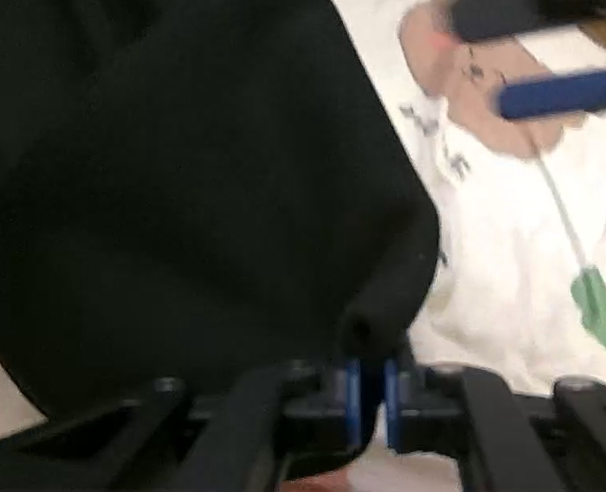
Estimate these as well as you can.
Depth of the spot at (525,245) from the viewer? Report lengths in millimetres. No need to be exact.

422 millimetres

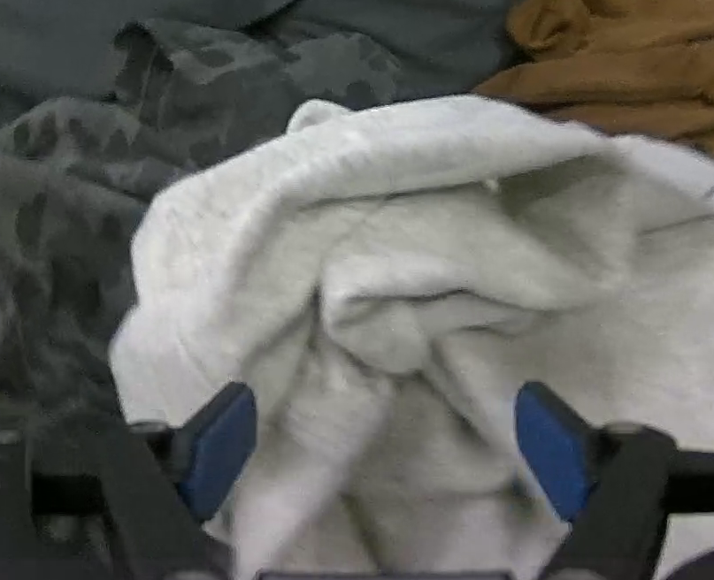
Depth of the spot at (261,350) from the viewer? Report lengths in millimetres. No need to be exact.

239 millimetres

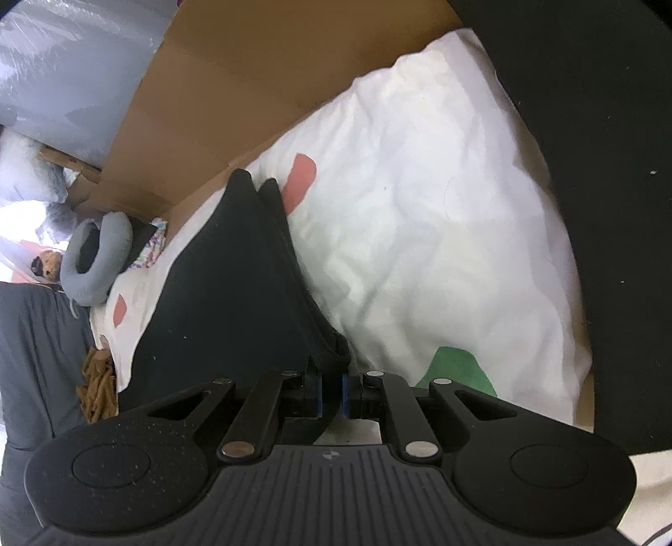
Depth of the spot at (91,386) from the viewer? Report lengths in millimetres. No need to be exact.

554 millimetres

